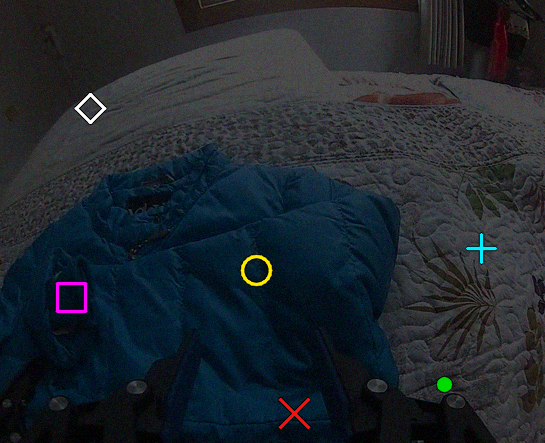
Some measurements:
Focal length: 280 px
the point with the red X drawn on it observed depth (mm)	131
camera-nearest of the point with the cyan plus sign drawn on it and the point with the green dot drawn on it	point with the green dot drawn on it
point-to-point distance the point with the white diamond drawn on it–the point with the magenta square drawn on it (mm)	833
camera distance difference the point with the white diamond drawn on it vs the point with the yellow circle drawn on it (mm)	540
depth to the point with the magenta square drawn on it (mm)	184
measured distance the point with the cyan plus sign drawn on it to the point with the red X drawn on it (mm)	223
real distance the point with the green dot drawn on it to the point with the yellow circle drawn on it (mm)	160
